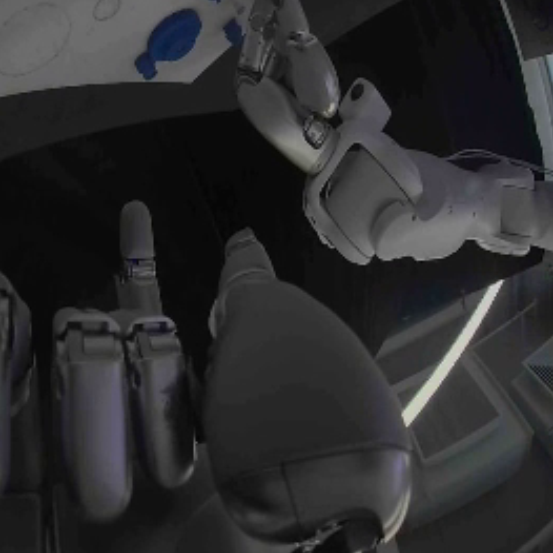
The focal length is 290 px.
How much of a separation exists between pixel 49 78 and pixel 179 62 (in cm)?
18.9

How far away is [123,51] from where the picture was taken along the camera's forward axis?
0.218m

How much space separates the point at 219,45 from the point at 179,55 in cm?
11.4

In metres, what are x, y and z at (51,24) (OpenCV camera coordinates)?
(-0.146, -0.150, 0.123)

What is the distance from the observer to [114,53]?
0.691 feet

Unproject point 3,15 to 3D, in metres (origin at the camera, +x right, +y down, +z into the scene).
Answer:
(-0.151, -0.133, 0.085)

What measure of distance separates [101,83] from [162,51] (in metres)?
0.074

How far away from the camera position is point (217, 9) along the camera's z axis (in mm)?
261

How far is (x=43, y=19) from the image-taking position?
4.49 inches

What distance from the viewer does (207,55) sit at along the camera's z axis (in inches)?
14.00

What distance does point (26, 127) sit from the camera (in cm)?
19.8

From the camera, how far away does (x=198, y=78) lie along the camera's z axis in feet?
1.363

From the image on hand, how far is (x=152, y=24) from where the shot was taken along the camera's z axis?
8.35 inches

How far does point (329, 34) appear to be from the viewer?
595mm

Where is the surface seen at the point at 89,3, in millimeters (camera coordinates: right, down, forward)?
(-122, -165, 135)
